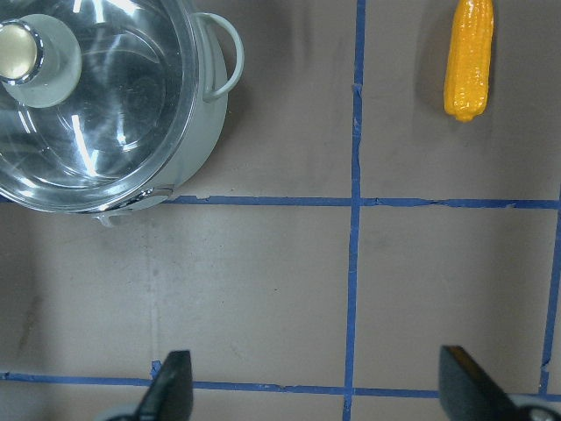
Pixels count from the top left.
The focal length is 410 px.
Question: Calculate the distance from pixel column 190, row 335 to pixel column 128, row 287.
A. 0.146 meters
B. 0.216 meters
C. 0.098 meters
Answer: C. 0.098 meters

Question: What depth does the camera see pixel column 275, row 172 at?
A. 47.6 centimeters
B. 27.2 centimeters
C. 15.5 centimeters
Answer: A. 47.6 centimeters

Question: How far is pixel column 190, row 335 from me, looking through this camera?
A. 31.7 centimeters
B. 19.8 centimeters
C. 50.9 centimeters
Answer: C. 50.9 centimeters

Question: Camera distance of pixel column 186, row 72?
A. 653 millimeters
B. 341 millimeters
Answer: B. 341 millimeters

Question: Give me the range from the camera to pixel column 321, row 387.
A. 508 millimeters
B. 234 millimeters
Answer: A. 508 millimeters

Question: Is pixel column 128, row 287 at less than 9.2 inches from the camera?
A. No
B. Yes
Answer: A. No

